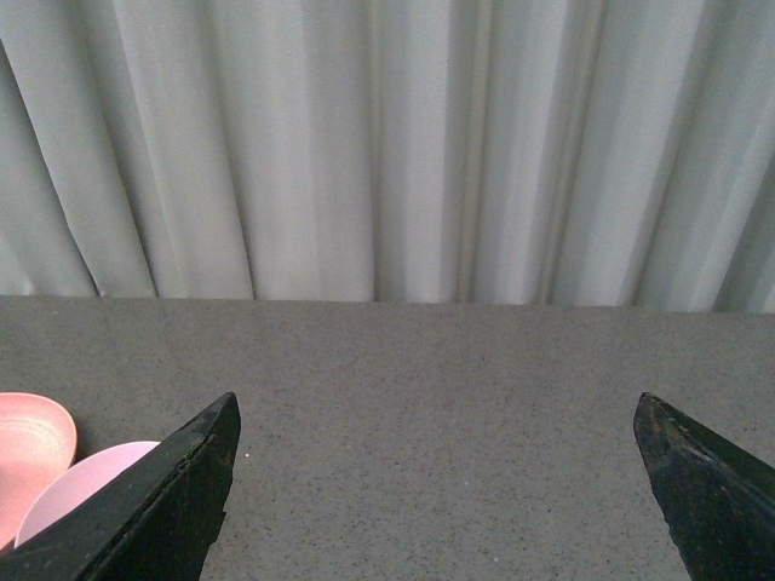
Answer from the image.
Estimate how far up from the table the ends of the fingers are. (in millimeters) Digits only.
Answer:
291
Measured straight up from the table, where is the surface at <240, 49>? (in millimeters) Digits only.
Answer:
326
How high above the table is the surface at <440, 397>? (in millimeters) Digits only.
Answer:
0
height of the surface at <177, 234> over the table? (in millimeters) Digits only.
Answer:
108
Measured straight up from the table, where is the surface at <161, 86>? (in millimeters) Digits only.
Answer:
292
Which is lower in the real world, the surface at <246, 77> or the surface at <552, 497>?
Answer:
surface at <552, 497>
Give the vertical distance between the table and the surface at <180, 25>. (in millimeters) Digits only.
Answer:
350
